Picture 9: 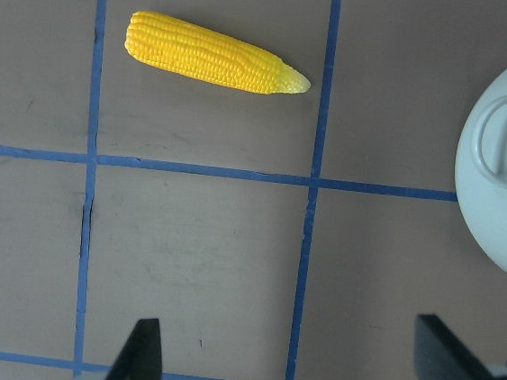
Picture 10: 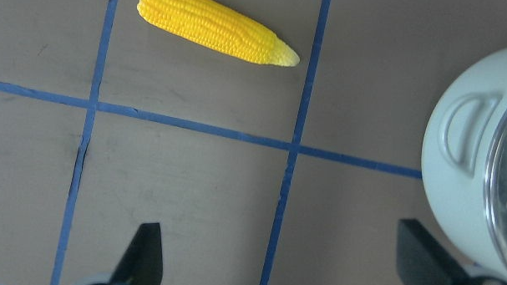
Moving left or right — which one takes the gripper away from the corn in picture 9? Right
